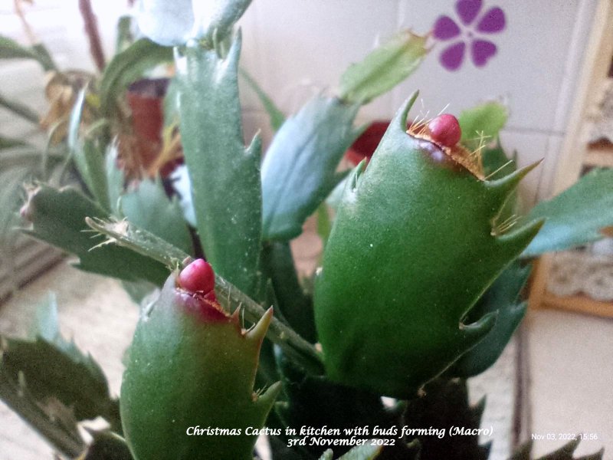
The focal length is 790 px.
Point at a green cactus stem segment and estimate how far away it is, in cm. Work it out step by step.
Location: (411, 262)
Endpoints: (367, 389), (450, 147)
Apparent span = sqrt((450 - 367)^2 + (389 - 147)^2) = 256 px
True span ≈ 3.8 cm
Distance from the camera = focal length * true span / apparent span = 790 * 3.8 / 256 = 11.7 cm
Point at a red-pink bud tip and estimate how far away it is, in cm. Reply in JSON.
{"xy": [198, 277], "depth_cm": 10.8}
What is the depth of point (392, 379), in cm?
13.2
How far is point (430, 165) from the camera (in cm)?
11.2
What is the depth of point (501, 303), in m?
0.149
